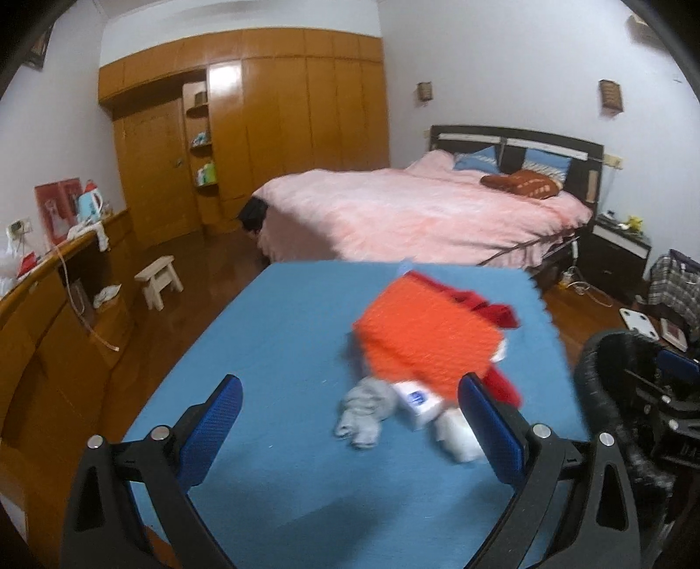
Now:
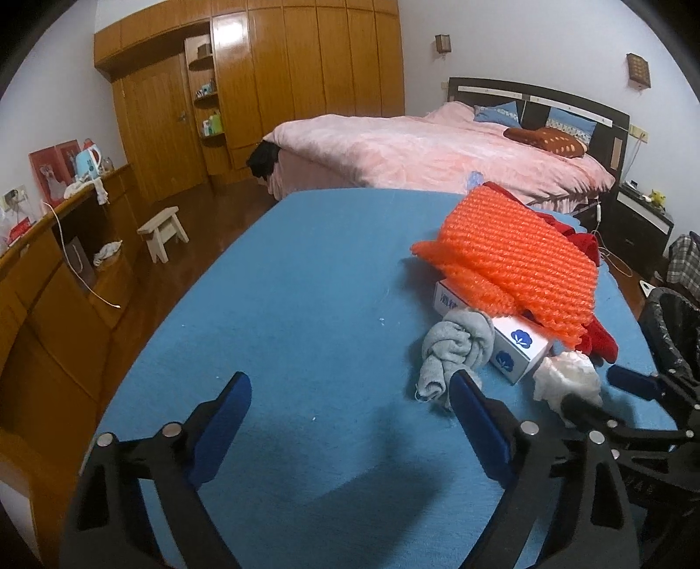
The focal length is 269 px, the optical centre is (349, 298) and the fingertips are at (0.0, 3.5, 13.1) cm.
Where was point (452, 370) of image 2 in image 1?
[360, 419]
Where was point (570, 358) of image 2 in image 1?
[459, 411]
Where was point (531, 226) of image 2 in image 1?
[439, 308]
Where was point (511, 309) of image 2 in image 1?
[410, 376]
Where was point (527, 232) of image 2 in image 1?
[433, 314]
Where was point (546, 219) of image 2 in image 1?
[459, 297]
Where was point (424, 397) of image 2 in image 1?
[340, 436]
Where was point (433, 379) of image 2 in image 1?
[344, 425]
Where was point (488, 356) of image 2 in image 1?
[390, 410]
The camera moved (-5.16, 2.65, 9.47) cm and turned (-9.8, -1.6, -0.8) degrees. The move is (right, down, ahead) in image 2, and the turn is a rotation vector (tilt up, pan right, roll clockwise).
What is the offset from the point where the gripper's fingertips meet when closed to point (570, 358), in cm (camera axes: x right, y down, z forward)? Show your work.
In image 1: (459, 411)
Lens distortion: too large to triangulate
Estimated depth ≈ 13.7 cm
Right of the camera ≈ 15.4 cm
Down from the camera ≈ 4.1 cm
Offset = (right, down, depth) − fingertips = (15.4, 4.1, 13.7) − (0.0, 3.5, 13.1) = (15.4, 0.6, 0.6) cm
Between the fingers? no
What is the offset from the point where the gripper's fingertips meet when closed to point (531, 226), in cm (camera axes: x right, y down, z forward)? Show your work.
In image 1: (439, 308)
Lens distortion: too large to triangulate
Estimated depth ≈ 18.8 cm
Right of the camera ≈ 15.8 cm
Down from the camera ≈ -6.3 cm
Offset = (right, down, depth) − fingertips = (15.8, -6.3, 18.8) − (0.0, 3.5, 13.1) = (15.8, -9.8, 5.7) cm
Between the fingers? no
